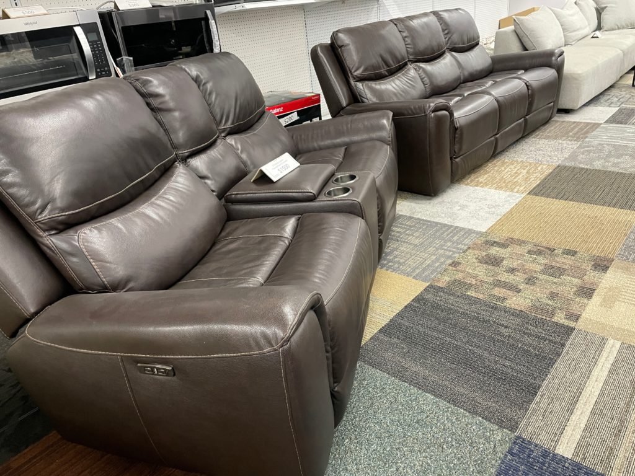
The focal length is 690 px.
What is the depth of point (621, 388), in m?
2.122
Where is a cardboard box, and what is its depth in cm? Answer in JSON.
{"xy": [293, 106], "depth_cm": 403.3}
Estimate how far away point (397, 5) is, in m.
5.401
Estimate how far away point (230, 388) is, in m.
1.705
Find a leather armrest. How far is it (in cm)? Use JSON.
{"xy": [178, 321], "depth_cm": 171.1}
